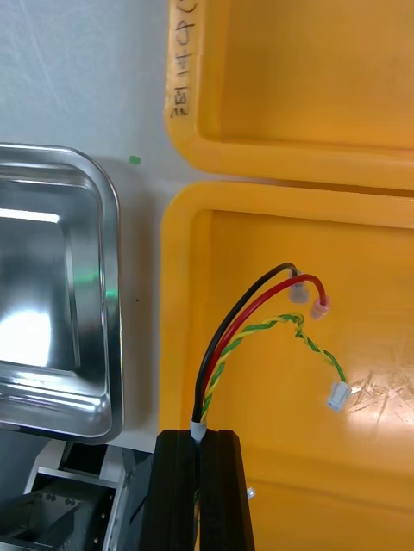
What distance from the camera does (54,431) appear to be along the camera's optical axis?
315 mm

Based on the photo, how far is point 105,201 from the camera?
0.227m

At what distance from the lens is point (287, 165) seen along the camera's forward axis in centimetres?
16.8

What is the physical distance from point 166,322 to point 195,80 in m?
0.132

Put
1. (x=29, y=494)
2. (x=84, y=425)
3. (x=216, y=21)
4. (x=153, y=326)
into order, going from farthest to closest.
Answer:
(x=29, y=494)
(x=84, y=425)
(x=153, y=326)
(x=216, y=21)

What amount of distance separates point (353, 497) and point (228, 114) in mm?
352

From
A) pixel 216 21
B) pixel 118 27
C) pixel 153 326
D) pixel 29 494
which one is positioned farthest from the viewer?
pixel 29 494

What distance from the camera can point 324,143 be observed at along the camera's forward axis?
22.0cm

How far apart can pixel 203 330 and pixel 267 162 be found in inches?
6.09

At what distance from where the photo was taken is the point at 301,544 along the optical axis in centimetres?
30.6

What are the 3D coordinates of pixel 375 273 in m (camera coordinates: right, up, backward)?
(0.127, 0.001, -0.244)

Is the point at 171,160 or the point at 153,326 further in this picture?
the point at 153,326

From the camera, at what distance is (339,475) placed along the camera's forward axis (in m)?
0.313

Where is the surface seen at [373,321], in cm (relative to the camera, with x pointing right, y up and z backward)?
(13.1, -3.5, -25.7)

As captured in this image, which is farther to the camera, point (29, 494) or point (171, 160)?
point (29, 494)

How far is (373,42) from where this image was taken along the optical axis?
197 mm

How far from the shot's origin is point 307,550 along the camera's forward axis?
0.997 ft

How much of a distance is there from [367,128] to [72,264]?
0.238 metres

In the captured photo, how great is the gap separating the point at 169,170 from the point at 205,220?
0.146 ft

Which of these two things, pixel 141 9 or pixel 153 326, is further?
pixel 153 326

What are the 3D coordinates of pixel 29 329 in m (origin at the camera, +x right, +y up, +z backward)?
(-0.157, -0.050, -0.313)

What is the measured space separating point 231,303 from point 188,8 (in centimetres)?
18.9

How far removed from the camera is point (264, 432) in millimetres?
310
